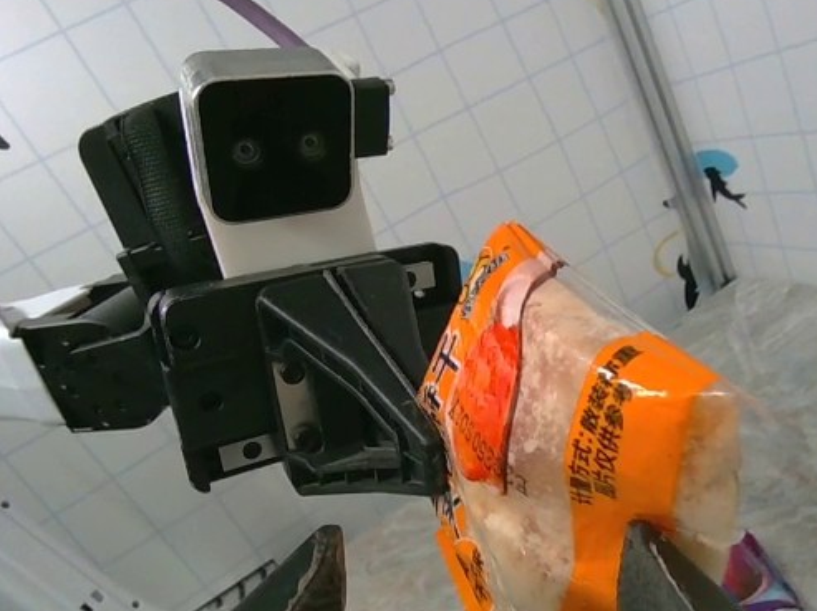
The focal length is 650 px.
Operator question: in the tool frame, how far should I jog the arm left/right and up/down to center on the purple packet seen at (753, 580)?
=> Right: 18.8 cm and down: 28.0 cm.
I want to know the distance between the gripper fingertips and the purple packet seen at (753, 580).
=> 42.0 cm.
